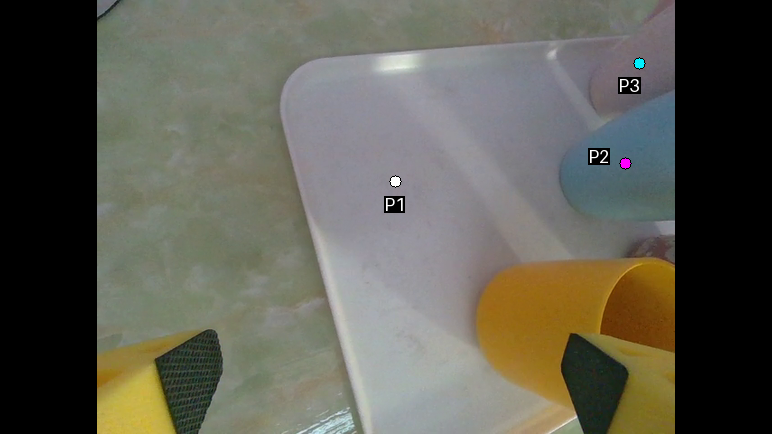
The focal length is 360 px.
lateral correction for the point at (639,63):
right
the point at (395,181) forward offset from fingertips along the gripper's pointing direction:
15 centimeters
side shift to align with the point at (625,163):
right 15 centimeters
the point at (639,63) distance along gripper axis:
21 centimeters
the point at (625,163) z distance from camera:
22 centimeters
